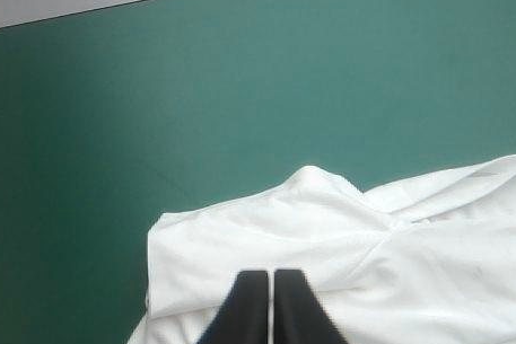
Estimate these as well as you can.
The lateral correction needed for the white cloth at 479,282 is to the right.
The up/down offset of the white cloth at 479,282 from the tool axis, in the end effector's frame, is 17.8 cm down.
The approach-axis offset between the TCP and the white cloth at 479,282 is 28.4 cm.
